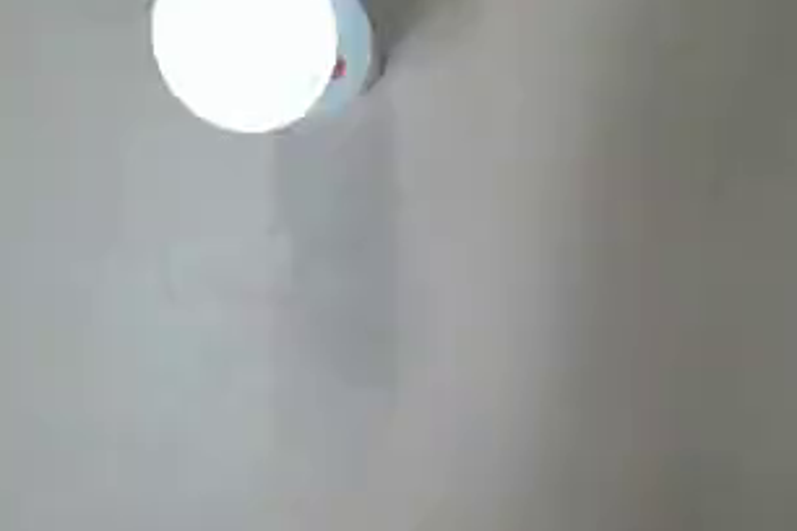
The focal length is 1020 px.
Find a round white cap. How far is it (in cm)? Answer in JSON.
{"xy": [246, 40], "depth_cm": 31.9}
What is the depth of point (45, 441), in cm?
55.0
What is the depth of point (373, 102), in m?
0.50
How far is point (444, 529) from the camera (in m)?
0.56
